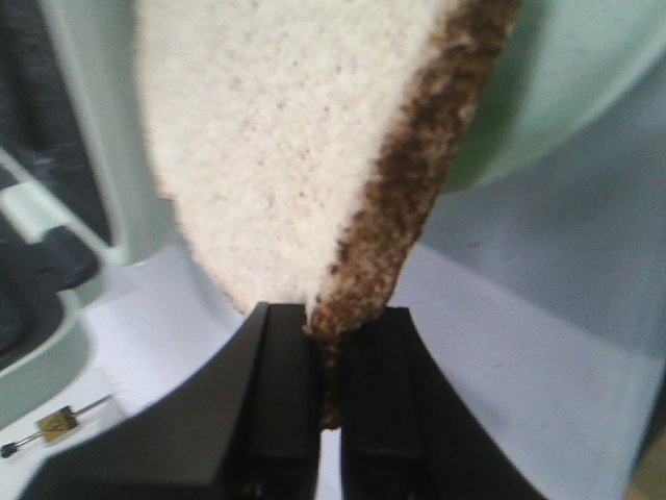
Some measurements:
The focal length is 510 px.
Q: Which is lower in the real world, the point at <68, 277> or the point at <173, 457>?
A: point at <68, 277>
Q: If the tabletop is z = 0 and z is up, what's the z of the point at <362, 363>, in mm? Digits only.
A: 74
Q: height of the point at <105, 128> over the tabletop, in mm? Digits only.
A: 55
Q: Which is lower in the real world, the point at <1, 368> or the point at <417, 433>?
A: point at <417, 433>
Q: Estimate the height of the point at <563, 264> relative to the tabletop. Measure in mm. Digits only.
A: 0
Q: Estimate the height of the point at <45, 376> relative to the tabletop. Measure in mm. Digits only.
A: 104
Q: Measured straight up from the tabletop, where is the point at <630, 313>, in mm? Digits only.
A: 0
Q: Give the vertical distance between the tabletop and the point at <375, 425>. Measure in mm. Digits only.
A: 83
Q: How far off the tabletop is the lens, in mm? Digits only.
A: 123
